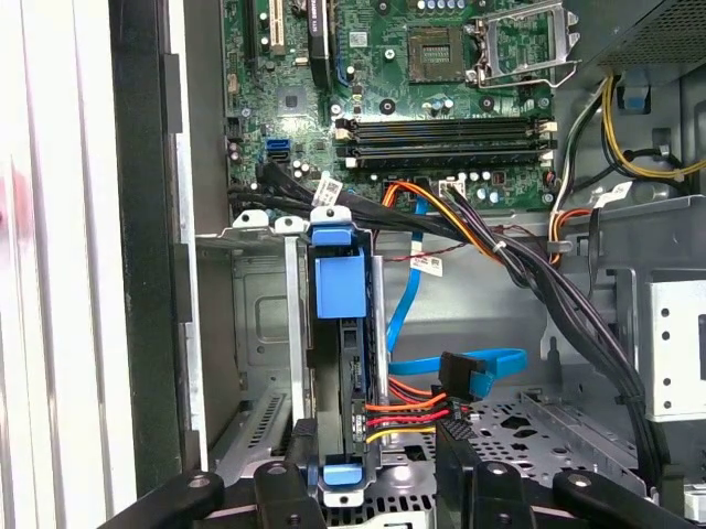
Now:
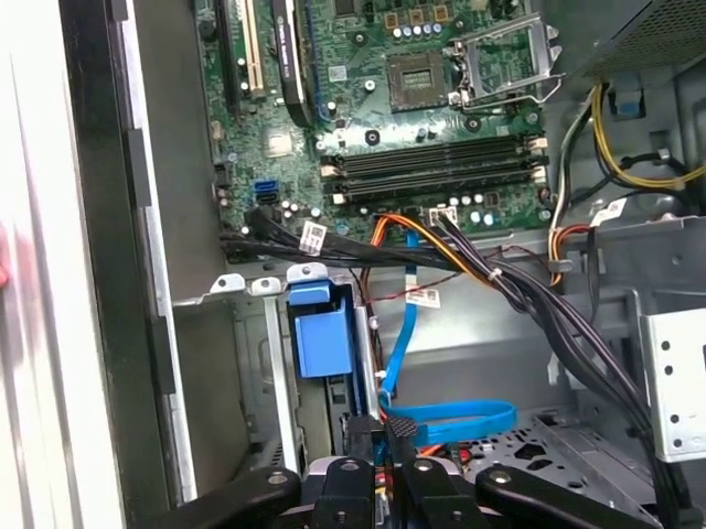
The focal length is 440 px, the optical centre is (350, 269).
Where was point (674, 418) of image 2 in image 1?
[666, 381]
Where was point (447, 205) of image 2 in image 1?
[456, 179]
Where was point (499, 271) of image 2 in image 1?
[503, 244]
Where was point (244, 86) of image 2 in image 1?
[264, 41]
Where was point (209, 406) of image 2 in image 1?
[209, 352]
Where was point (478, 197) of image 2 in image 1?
[485, 174]
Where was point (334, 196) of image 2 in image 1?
[347, 160]
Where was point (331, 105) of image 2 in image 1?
[350, 69]
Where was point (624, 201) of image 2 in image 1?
[630, 184]
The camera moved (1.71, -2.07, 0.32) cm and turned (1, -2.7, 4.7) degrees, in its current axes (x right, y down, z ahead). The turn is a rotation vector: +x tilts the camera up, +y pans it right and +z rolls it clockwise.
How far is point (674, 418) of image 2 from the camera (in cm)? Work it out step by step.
In image 1: (666, 381)
Lens distortion: small
With the camera's turn undone = (666, 381) rotated by (-1, 2.7, -4.7) degrees = (709, 365)
Parallax in y = 365 - 418 = -53 px
Pixels from centre = 365 - 269 = 96 px
Depth = (focal length * move down - pixels from centre * move ahead) / parallax = (440 * (-2.07) - 96 * 0.32) / (-53) = (-910.8 - 30.72) / (-53) = -941.52 / (-53) = 17.8 cm
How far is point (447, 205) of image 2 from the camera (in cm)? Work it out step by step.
In image 1: (456, 179)
Lens distortion: small
With the camera's turn undone = (456, 179) rotated by (-1, 2.7, -4.7) degrees = (470, 177)
Parallax in y = 177 - 205 = -28 px
Pixels from centre = 177 - 269 = -92 px
Depth = (focal length * move down - pixels from centre * move ahead) / parallax = (440 * (-2.07) - (-92) * 0.32) / (-28) = (-910.8 - (-29.44)) / (-28) = -881.36 / (-28) = 31.5 cm
